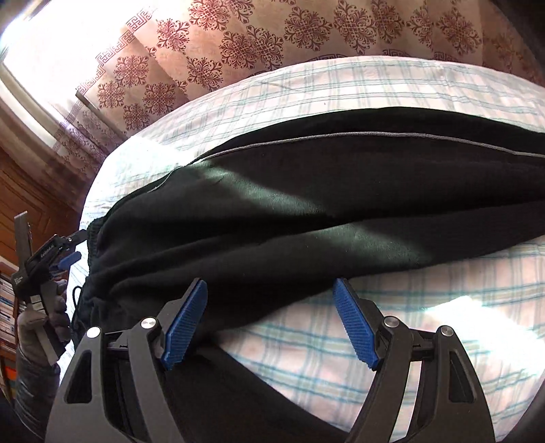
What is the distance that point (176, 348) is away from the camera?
65 mm

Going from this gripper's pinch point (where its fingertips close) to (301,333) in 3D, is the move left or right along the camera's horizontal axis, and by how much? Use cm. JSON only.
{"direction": "right", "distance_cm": 2.1}

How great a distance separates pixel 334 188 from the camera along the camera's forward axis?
0.451 ft

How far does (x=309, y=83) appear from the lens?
0.218m

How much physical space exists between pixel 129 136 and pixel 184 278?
2.656 ft

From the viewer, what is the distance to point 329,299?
0.433 feet

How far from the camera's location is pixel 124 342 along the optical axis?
6.0cm

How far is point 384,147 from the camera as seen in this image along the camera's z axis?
0.133 meters

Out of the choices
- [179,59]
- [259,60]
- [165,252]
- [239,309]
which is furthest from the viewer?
[259,60]

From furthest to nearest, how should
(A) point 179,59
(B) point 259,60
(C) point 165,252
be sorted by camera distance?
(B) point 259,60
(A) point 179,59
(C) point 165,252

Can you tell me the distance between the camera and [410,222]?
104mm

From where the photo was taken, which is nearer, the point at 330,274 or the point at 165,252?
the point at 330,274

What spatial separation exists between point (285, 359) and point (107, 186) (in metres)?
0.503

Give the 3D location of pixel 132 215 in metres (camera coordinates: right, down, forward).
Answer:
(-0.169, -0.012, 0.219)

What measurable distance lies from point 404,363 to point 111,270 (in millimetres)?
281

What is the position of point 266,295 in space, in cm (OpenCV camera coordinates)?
(-0.3, 4.9, 14.1)

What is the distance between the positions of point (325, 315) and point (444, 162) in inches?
5.41

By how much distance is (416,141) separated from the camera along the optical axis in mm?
122

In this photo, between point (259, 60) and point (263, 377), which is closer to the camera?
point (263, 377)

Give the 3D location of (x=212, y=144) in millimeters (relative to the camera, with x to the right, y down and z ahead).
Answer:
(-72, -101, 244)

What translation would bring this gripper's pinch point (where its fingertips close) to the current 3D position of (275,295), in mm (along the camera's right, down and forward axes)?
(3, 13, 12)

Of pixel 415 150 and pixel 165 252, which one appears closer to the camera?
pixel 415 150

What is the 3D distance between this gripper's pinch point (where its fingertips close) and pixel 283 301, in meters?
0.023

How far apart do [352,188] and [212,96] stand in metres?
0.312

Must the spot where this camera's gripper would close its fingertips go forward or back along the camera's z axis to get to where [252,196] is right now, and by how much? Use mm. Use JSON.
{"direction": "forward", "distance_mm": 36}

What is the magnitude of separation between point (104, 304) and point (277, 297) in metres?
0.251

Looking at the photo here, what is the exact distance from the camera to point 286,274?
120mm
